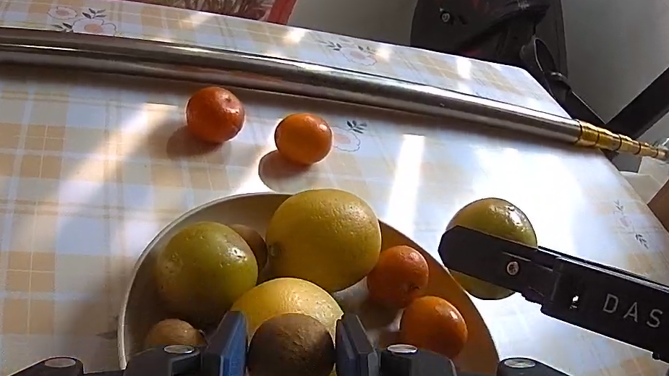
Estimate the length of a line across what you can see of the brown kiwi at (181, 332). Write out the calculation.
True size ≈ 2.3 cm
Edges: (147, 333), (201, 332)
Size in pixels = sqrt((201 - 147)^2 + (333 - 332)^2) = 54 px
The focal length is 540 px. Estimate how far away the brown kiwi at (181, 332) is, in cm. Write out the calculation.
Distance = focal length * true size / size in pixels = 540 * 2.3 / 54 = 23.0 cm
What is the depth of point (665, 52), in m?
1.070
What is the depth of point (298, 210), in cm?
26.8
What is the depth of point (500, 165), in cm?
47.6
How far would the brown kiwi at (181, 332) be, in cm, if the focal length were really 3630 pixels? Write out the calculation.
Distance = focal length * true size / size in pixels = 3630 * 2.3 / 54 = 154.6 cm
